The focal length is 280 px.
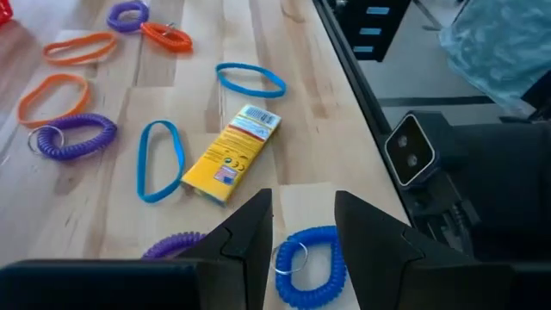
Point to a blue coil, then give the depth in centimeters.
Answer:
(312, 263), 18.3 centimeters

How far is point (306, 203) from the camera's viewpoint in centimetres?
21.0

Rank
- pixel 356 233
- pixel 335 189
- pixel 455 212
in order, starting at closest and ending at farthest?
pixel 356 233
pixel 455 212
pixel 335 189

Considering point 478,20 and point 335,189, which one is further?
point 478,20

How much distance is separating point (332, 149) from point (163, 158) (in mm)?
142

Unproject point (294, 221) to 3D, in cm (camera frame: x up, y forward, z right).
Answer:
(-4.7, 20.1, 1.2)

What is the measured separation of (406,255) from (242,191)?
16.1 centimetres

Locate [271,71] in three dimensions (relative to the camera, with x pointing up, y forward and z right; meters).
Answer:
(0.092, 0.302, -0.006)

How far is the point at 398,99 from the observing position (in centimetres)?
165.4

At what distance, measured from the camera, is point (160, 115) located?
9.83 inches

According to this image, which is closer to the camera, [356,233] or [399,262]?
[399,262]

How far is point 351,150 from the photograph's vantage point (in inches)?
9.65

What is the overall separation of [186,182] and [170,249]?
0.046m

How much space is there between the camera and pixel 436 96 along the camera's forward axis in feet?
5.620

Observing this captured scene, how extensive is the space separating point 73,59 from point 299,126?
0.238 m

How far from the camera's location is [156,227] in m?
0.189

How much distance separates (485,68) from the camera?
1.757 meters

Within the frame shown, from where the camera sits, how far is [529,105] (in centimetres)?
168.2
